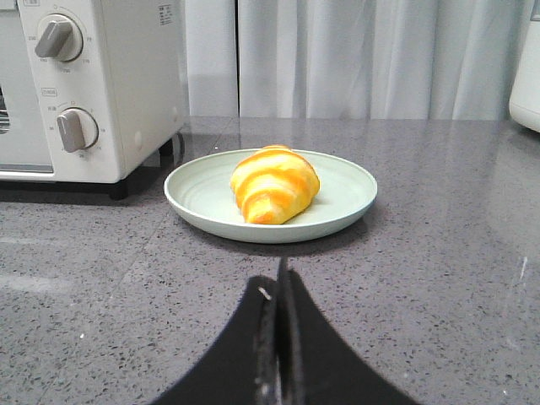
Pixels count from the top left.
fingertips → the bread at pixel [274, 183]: 24.2 centimeters
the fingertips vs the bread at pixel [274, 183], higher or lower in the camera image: lower
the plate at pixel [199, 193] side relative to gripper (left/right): left
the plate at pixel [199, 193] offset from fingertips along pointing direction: 28.9 centimeters
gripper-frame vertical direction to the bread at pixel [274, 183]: down
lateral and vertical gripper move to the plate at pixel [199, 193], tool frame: left 7.3 centimeters, down 7.5 centimeters
